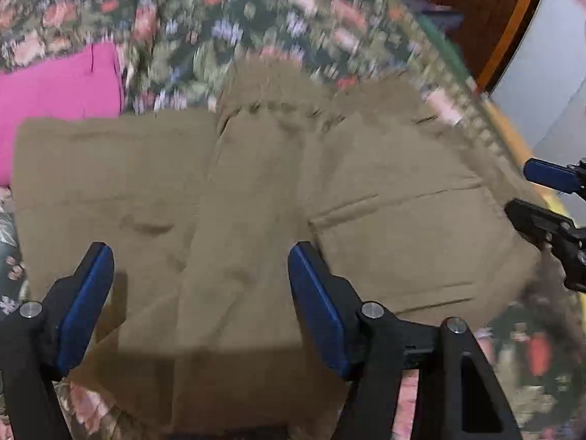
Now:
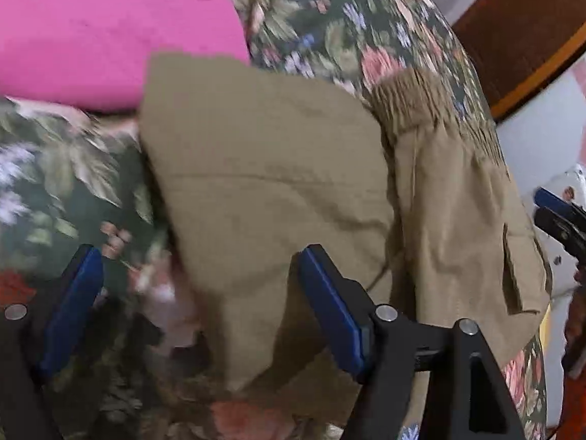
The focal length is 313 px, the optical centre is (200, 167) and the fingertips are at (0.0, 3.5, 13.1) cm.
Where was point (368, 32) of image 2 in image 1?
[246, 39]
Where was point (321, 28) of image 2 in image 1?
[188, 58]
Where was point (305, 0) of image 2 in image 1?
[182, 36]
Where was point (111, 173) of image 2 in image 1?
[9, 225]
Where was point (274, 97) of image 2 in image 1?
[103, 137]
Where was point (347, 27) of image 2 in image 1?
[217, 45]
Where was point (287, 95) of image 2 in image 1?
[113, 132]
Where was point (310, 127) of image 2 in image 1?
[125, 153]
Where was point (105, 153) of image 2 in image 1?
[3, 213]
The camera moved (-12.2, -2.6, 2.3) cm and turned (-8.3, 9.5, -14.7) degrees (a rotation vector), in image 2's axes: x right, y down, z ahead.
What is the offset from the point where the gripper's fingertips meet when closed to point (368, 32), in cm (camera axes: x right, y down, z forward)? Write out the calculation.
In image 1: (246, 39)
Lens distortion: too large to triangulate
Estimated depth: about 24.1 cm
Right of the camera: about 15.6 cm
Down from the camera: about -12.6 cm
Offset = (right, down, depth) - fingertips = (15.6, -12.6, 24.1) - (0.0, 3.5, 13.1) = (15.6, -16.1, 11.0) cm
If I closed now, would that point be between the fingertips? no
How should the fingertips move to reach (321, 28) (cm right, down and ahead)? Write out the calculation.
In image 1: (188, 58)
Lens distortion: too large to triangulate
Estimated depth: about 23.1 cm
Right of the camera: about 10.2 cm
Down from the camera: about -11.7 cm
Offset = (right, down, depth) - fingertips = (10.2, -11.7, 23.1) - (0.0, 3.5, 13.1) = (10.2, -15.2, 10.0) cm
If I closed now, would that point be between the fingertips? no
